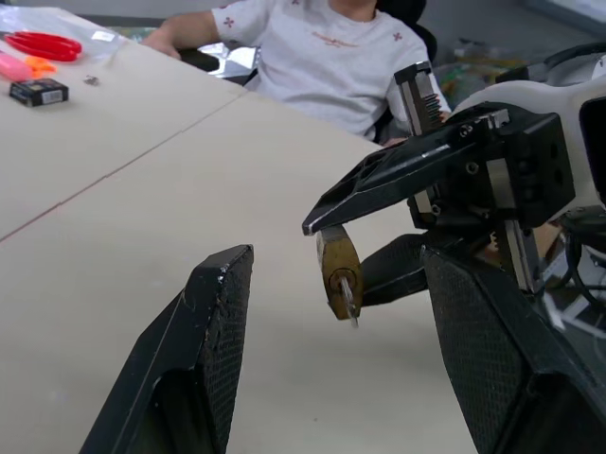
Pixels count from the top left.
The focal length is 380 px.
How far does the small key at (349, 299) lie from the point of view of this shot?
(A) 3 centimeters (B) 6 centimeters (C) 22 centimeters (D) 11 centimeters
(D)
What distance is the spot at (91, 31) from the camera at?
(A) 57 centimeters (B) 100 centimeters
(A)
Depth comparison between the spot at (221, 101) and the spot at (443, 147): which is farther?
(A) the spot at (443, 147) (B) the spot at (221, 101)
(B)
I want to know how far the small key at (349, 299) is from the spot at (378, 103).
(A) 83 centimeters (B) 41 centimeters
(A)
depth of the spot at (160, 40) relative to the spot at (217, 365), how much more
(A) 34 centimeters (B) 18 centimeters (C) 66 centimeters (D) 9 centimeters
(C)
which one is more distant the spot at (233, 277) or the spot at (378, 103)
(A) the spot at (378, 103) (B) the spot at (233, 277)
(A)
